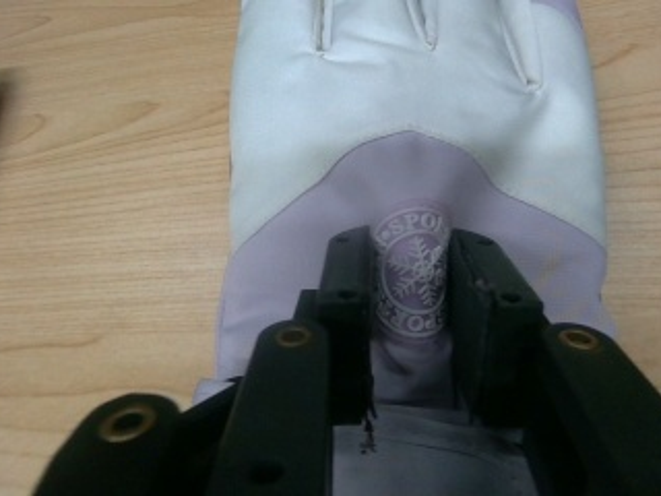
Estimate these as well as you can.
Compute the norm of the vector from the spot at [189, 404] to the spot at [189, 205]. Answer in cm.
About 6.8 centimetres
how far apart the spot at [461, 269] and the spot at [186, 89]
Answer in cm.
About 14.7 centimetres
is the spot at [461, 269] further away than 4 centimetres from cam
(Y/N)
Y
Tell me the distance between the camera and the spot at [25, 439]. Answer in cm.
About 14.2 centimetres
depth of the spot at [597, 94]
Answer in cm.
About 14.5 centimetres
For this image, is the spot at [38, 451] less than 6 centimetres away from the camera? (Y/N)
N
